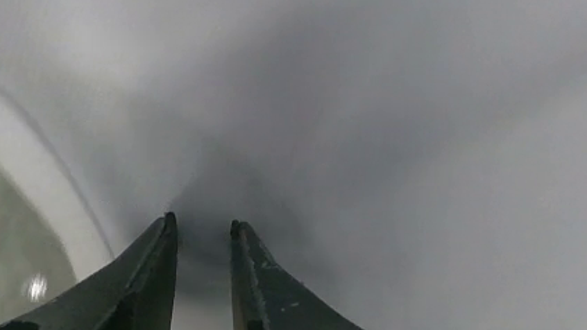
- How far must you still advance to be level with the white t-shirt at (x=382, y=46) in mm? Roughly is fine.
- approx. 31 mm
- To center the gripper on the white t-shirt, go left or right?
- right
